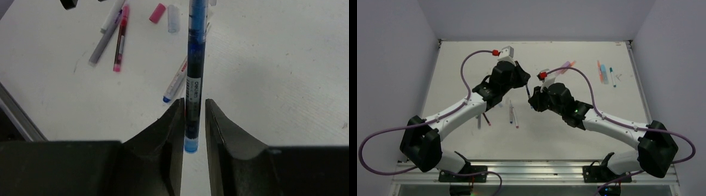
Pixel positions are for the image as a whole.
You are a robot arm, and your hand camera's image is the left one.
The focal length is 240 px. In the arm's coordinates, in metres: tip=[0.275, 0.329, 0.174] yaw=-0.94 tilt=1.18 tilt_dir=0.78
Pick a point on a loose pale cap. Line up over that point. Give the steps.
Loose pale cap: at (173, 18)
Where the gripper would land: (193, 95)
Offset right in the image ≈ -0.087 m
Offset up in the image ≈ 0.143 m
Image right, in the arm's axes = (cos(yaw), sin(yaw)) = (cos(-0.94), sin(-0.94)) = (0.590, -0.808)
Image up, in the arm's axes = (-sin(yaw), cos(yaw)) = (0.808, 0.590)
Move = offset right × image right + offset up × image up = -0.087 × (0.590, -0.808) + 0.143 × (0.808, 0.590) = (0.064, 0.155) m
Target = tip + move = (0.275, 0.329) + (0.064, 0.155) = (0.339, 0.484) m
Distance to move = √(0.064² + 0.155²) = 0.168 m
Lined up to begin with (within 0.02 m)? 0.168 ≥ 0.02, so no
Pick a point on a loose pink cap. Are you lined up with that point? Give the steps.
Loose pink cap: at (157, 12)
Where the gripper would land: (193, 95)
Offset right in the image ≈ -0.114 m
Offset up in the image ≈ 0.156 m
Image right, in the arm's axes = (cos(yaw), sin(yaw)) = (cos(-0.94), sin(-0.94)) = (0.590, -0.808)
Image up, in the arm's axes = (-sin(yaw), cos(yaw)) = (0.808, 0.590)
Move = offset right × image right + offset up × image up = -0.114 × (0.590, -0.808) + 0.156 × (0.808, 0.590) = (0.059, 0.184) m
Target = tip + move = (0.275, 0.329) + (0.059, 0.184) = (0.334, 0.513) m
Distance to move = √(0.059² + 0.184²) = 0.193 m
Lined up (within 0.02 m)? 0.193 ≥ 0.02, so no
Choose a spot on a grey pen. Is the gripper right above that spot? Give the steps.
Grey pen: at (104, 42)
Where the gripper would land: (193, 95)
Offset right in the image ≈ -0.209 m
Offset up in the image ≈ 0.121 m
Image right, in the arm's axes = (cos(yaw), sin(yaw)) = (cos(-0.94), sin(-0.94)) = (0.590, -0.808)
Image up, in the arm's axes = (-sin(yaw), cos(yaw)) = (0.808, 0.590)
Move = offset right × image right + offset up × image up = -0.209 × (0.590, -0.808) + 0.121 × (0.808, 0.590) = (-0.026, 0.240) m
Target = tip + move = (0.275, 0.329) + (-0.026, 0.240) = (0.249, 0.569) m
Distance to move = √((-0.026)² + 0.240²) = 0.241 m
Lined up (within 0.02 m)? 0.241 ≥ 0.02, so no
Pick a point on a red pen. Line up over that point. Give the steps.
Red pen: at (121, 39)
Where the gripper would land: (193, 95)
Offset right in the image ≈ -0.177 m
Offset up in the image ≈ 0.121 m
Image right, in the arm's axes = (cos(yaw), sin(yaw)) = (cos(-0.94), sin(-0.94)) = (0.590, -0.808)
Image up, in the arm's axes = (-sin(yaw), cos(yaw)) = (0.808, 0.590)
Move = offset right × image right + offset up × image up = -0.177 × (0.590, -0.808) + 0.121 × (0.808, 0.590) = (-0.007, 0.214) m
Target = tip + move = (0.275, 0.329) + (-0.007, 0.214) = (0.268, 0.543) m
Distance to move = √((-0.007)² + 0.214²) = 0.214 m
Lined up to begin with (within 0.02 m)? 0.214 ≥ 0.02, so no
